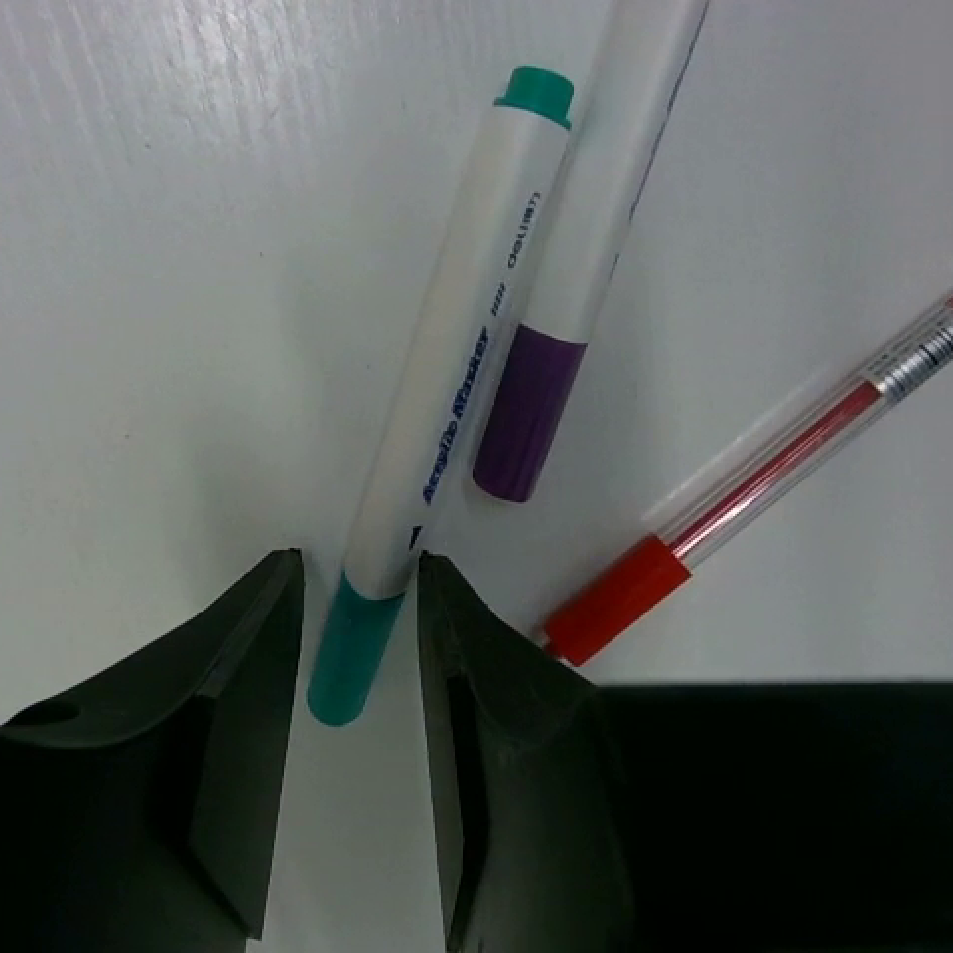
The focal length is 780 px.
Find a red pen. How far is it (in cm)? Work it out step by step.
Position in the image: (801, 465)
Opposite edges: (774, 434), (806, 474)
Apparent size = sqrt((806 - 774)^2 + (474 - 434)^2) = 51 px
Actual size ≈ 1.0 cm
Depth = focal length * actual size / apparent size = 780 * 1.0 / 51 = 15.3 cm
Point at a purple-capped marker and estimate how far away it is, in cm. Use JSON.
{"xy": [592, 239], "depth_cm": 13.0}
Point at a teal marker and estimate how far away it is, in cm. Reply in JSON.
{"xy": [453, 378], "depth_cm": 13.2}
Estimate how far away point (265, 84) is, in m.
0.123
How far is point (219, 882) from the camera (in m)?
0.078
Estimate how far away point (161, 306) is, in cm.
13.5
